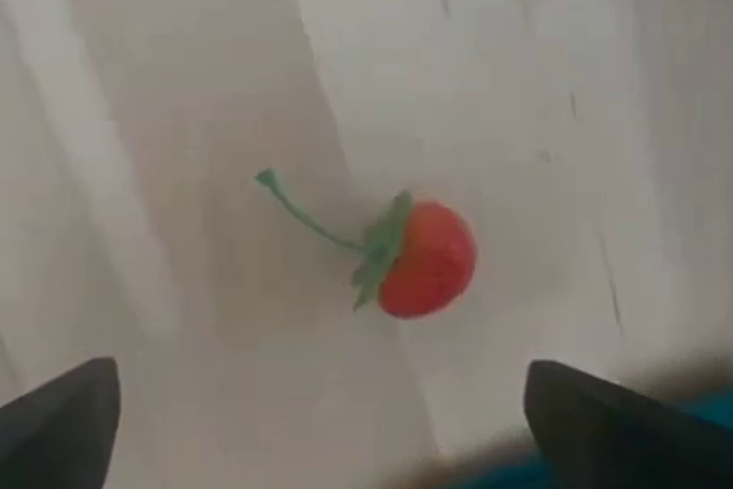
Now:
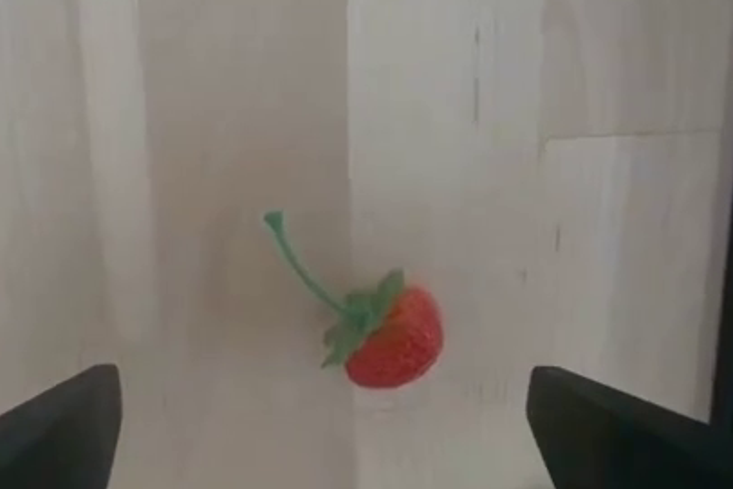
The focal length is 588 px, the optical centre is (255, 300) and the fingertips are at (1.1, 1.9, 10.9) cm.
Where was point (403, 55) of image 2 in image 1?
out of view
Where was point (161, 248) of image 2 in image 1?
[166, 240]
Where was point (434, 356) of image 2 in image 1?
[470, 269]
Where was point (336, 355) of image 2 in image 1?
[367, 293]
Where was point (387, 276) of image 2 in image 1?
[394, 202]
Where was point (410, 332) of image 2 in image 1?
[436, 251]
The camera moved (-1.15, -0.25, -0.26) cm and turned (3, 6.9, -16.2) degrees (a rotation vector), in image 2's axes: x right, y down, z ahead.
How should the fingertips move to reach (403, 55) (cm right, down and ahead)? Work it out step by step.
Same point in image 1: out of view, so can't triangulate
Depth by eye ≈ 14.1 cm
Right of the camera = (x − centre x) × depth / focal length = (403 − 255) × 14.1 / 588 = 3.5 cm
Down from the camera = (y − centre y) × depth / focal length = (55 − 300) × 14.1 / 588 = -5.9 cm
Offset = (right, down, depth) − fingertips = (3.5, -5.9, 14.1) − (1.1, 1.9, 10.9) = (2.4, -7.8, 3.2) cm
If I closed now, would that point be between the fingertips? no
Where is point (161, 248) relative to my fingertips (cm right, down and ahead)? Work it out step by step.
Same point in image 1: (166, 240)
Lens distortion: small
Without the rotation = (166, 240) rotated by (-3, -6.9, 16.2) degrees = (110, 237)
Shift in x = 110 − 161 = -51 px
Pixels from centre = 110 − 255 = -145 px
Depth = (focal length × move right − pixels from centre × move ahead) / shift = (588 × (-1.15) − (-145) × (-0.26)) / (-51) = (-676.2 − 37.7) / (-51) = -713.9 / (-51) = 14.0 cm
Right of the camera = (x − centre x) × depth / focal length = (161 − 255) × 14.0 / 588 = -2.2 cm
Down from the camera = (y − centre y) × depth / focal length = (248 − 300) × 14.0 / 588 = -1.2 cm
Offset = (right, down, depth) − fingertips = (-2.2, -1.2, 14.0) − (1.1, 1.9, 10.9) = (-3.3, -3.1, 3.1) cm
If I closed now, would that point be between the fingertips? no
